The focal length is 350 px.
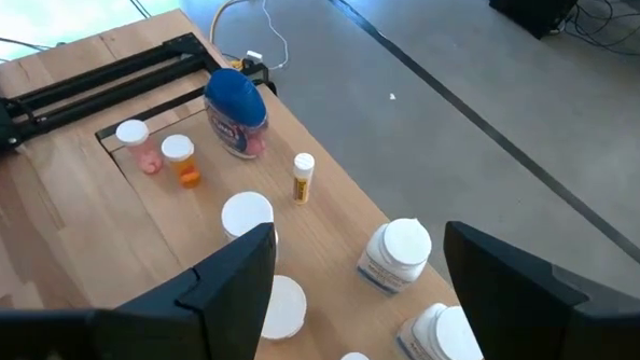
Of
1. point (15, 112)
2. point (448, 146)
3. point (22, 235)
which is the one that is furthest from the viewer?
point (448, 146)

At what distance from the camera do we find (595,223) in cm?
158.1

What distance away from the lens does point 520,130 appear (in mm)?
1813

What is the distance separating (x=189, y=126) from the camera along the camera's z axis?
40.5 cm

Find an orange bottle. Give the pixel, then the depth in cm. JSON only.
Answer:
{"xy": [180, 158], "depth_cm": 32.4}

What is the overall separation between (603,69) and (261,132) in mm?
2704

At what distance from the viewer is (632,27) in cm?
238.6

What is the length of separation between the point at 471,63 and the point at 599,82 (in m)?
0.846

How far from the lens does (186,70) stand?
635 mm

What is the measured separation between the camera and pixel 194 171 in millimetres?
363

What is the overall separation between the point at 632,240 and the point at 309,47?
187.6 cm

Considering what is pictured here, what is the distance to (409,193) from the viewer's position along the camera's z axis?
5.085 ft

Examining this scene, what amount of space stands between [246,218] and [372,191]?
1300mm

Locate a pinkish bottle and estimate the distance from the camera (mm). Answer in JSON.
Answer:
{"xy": [135, 143], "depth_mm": 326}

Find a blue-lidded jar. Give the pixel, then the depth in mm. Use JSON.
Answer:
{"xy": [236, 110], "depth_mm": 325}

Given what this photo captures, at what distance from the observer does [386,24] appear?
2148mm

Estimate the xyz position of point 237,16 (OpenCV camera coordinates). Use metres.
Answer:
(-0.481, -0.955, 2.034)

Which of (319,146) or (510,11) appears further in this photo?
(510,11)

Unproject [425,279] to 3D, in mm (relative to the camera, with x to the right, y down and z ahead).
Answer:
(105, 99, 344)

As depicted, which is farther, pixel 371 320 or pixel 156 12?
pixel 156 12
